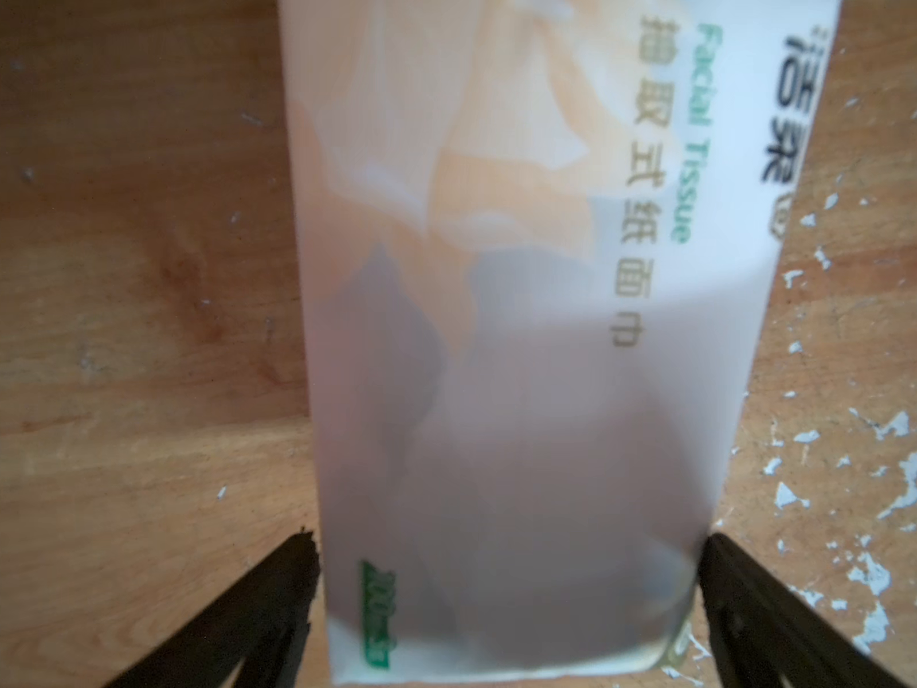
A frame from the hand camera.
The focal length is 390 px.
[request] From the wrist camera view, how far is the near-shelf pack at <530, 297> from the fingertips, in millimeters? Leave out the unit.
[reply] 64
